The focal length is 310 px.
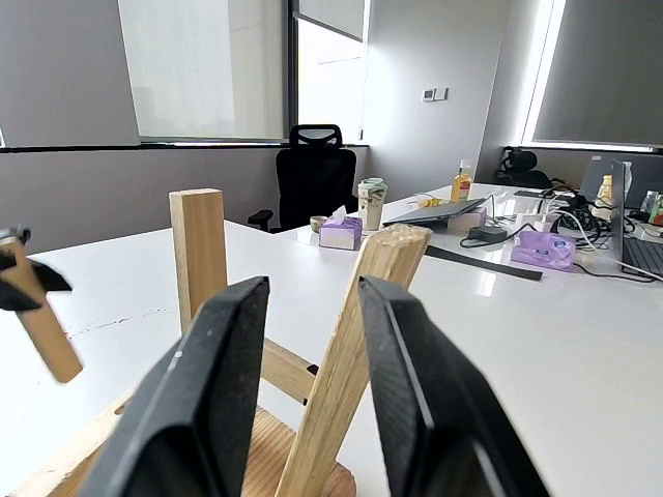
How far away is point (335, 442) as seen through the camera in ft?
0.578

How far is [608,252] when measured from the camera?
2.548 feet

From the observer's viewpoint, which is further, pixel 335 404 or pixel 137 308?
pixel 137 308

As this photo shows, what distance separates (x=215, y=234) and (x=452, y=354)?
201 millimetres

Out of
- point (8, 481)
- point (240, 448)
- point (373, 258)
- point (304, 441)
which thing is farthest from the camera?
point (8, 481)

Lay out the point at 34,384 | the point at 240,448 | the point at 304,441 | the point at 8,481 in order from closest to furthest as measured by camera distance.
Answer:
the point at 240,448 < the point at 304,441 < the point at 8,481 < the point at 34,384

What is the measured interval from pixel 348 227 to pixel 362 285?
0.671 meters

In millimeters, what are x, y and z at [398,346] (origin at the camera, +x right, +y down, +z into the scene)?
(15, 16, 64)

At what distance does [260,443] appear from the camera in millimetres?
253

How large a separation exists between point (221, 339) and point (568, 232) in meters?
0.985

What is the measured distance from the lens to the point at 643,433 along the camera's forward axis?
0.984 feet

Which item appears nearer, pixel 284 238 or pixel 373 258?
pixel 373 258

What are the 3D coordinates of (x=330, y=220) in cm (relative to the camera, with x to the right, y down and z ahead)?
(1.2, -11.9, 80.2)

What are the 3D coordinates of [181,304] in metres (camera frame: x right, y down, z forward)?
(-0.107, 0.028, 0.233)

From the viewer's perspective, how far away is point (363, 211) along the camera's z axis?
0.908 metres

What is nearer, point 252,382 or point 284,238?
point 252,382

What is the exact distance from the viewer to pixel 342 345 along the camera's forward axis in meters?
0.147

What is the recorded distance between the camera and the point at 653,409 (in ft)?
1.069

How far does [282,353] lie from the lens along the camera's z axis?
19.9 cm

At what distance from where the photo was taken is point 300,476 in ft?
0.608

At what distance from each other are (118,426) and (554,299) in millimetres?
660

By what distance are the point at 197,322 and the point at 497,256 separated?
804 millimetres

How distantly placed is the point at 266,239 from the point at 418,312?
78.9 centimetres
